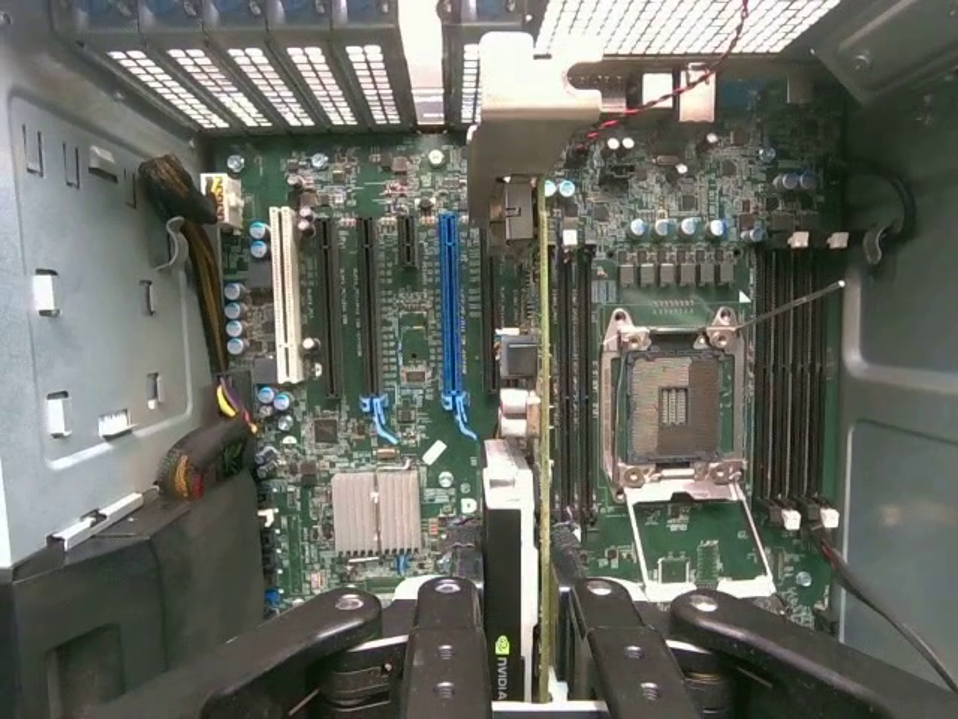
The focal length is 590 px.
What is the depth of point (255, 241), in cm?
29.4
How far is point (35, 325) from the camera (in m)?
0.176
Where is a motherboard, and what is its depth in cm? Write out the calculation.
Pixel: (383, 333)
Edge pixels: (229, 352), (834, 352)
Span in pixels = 834 − 229 = 605 px
Actual span ≈ 31.6 cm
Distance = focal length × actual span ÷ span in pixels = 590 × 31.6 ÷ 605 = 30.8 cm
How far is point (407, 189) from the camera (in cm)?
29.9
